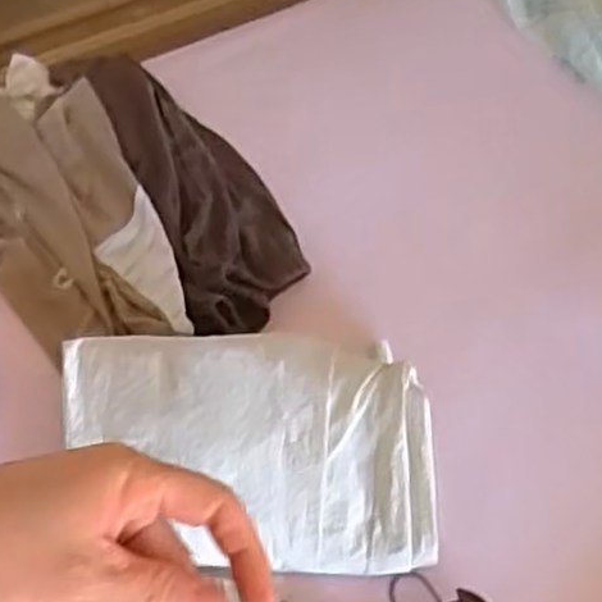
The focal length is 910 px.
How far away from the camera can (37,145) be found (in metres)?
0.960

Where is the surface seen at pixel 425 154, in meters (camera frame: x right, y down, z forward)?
(0.155, -0.183, 1.161)

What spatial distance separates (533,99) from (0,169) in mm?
648

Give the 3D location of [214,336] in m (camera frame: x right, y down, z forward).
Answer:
(-0.081, 0.033, 0.840)

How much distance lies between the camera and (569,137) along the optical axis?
114.6 cm

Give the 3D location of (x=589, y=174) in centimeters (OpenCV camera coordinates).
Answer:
(35.0, -15.2, 113.3)

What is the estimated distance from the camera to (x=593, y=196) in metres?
1.118

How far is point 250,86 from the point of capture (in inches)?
43.97

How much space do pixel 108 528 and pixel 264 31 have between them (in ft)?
3.050

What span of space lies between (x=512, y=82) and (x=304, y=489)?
0.633 metres

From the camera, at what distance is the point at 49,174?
95.0 centimetres

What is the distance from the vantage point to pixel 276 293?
92.7 cm

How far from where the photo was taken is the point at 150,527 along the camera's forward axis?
347 mm

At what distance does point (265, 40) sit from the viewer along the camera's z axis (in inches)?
45.06

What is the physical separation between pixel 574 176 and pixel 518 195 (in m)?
0.070

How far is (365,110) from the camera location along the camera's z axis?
1.154m
